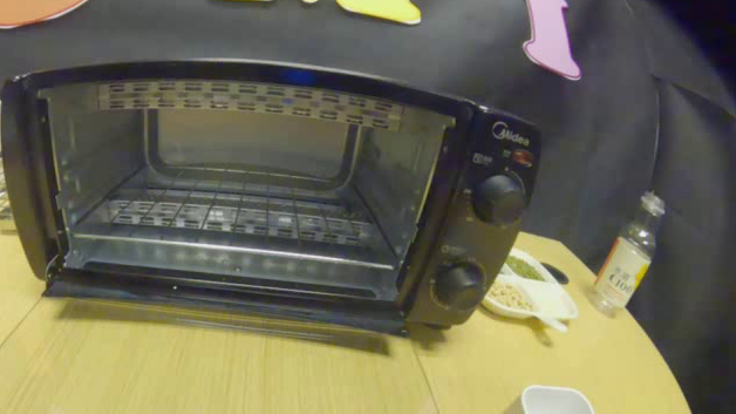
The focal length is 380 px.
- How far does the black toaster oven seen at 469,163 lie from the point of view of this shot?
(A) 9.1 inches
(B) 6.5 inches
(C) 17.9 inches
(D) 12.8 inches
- (A)
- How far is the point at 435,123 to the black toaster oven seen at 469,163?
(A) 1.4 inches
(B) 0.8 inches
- (A)
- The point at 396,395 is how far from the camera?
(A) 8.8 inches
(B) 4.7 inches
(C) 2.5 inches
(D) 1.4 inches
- (A)
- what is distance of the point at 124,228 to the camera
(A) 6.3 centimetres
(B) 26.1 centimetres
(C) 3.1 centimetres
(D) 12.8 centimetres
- (B)
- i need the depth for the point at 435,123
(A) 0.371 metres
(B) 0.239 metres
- (B)
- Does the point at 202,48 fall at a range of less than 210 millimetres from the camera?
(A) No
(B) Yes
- (A)
